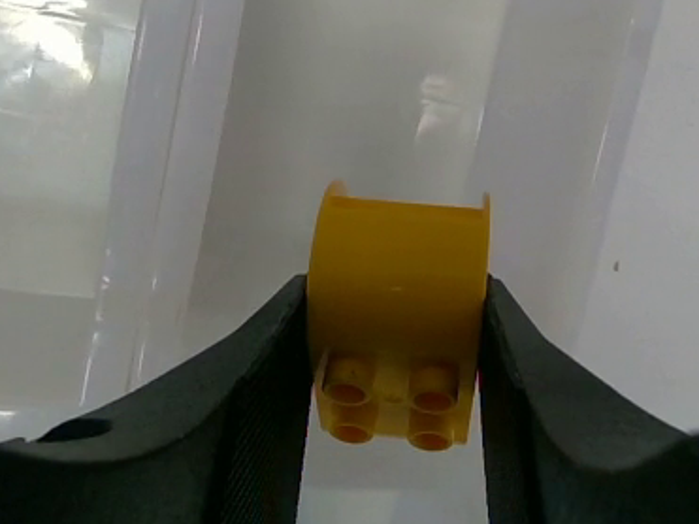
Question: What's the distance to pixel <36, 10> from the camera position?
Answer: Approximately 22.1 centimetres

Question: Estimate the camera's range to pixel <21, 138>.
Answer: Approximately 23.1 centimetres

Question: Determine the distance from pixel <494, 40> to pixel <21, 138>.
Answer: Approximately 15.8 centimetres

